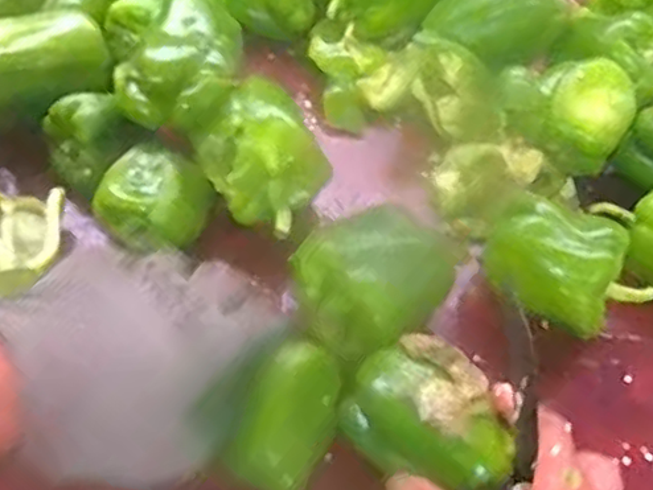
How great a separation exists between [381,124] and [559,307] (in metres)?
0.222

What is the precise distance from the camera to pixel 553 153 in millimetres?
593

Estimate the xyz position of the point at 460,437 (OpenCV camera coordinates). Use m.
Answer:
(0.069, 0.099, 0.409)

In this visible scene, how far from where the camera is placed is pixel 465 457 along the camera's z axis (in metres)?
0.406

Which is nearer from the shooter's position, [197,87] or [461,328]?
[197,87]

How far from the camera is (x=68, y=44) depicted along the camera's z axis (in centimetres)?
56.0

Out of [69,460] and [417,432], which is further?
[417,432]

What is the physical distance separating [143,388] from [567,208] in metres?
0.365

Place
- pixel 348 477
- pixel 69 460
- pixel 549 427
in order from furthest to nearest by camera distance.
pixel 348 477 > pixel 549 427 > pixel 69 460

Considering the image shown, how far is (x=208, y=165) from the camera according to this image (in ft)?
1.727

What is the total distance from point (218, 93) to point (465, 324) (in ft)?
0.862

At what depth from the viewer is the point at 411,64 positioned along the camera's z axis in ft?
2.068

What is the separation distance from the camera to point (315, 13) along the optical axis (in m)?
0.670

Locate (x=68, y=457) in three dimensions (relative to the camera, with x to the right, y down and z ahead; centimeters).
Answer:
(-11.3, 9.2, 34.6)

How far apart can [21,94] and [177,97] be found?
13.2cm

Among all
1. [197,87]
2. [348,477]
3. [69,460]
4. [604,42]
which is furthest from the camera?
[604,42]

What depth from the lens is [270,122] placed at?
0.513m

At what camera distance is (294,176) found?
1.768 feet

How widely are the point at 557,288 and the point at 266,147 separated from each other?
20.6 centimetres

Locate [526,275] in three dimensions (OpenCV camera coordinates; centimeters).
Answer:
(12.6, 1.9, 49.3)

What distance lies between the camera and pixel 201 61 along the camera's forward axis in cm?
51.3

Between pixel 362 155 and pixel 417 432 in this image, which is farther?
pixel 362 155

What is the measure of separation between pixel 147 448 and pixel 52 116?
273mm
